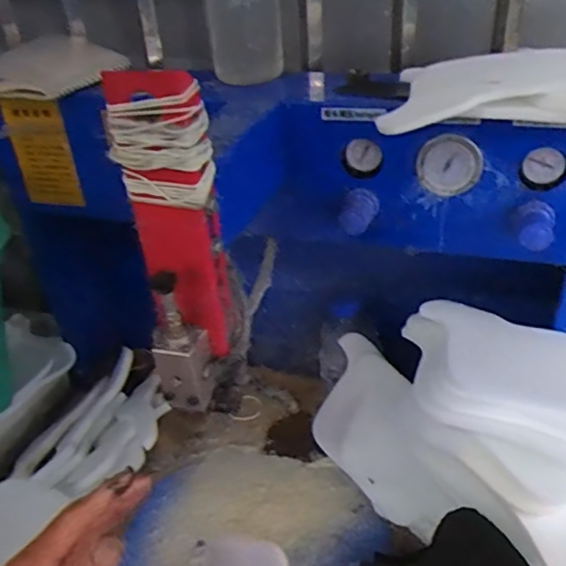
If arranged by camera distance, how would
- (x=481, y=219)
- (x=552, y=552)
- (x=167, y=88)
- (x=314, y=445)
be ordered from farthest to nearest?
(x=314, y=445), (x=481, y=219), (x=552, y=552), (x=167, y=88)

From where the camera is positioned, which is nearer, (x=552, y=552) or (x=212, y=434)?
(x=552, y=552)

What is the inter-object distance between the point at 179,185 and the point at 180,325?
0.377 ft

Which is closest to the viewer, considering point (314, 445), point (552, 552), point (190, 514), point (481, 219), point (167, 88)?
point (167, 88)

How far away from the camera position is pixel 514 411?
515mm

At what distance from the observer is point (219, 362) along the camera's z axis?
0.471m

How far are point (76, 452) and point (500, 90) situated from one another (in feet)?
2.055

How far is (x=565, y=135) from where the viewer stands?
49.2cm

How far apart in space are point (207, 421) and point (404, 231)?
40.2 centimetres

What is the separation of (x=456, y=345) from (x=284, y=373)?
1.133 ft

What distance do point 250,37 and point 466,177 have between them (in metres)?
0.252

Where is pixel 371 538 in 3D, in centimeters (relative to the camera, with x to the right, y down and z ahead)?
(9.9, 28.5, 64.1)

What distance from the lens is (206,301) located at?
45.8 cm

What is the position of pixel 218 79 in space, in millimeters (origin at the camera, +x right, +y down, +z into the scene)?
(-67, -211, 595)

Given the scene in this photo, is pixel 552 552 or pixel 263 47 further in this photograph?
pixel 263 47

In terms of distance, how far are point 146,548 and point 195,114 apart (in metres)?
0.500

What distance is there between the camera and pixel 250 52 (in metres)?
0.585

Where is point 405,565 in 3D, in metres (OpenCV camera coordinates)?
(0.122, 0.282, 0.573)

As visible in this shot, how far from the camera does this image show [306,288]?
780 millimetres

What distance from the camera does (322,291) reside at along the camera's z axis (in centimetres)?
77.7

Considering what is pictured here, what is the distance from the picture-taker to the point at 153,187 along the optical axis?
1.335 ft

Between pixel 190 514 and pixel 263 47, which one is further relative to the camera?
pixel 190 514

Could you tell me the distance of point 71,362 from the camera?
2.695ft
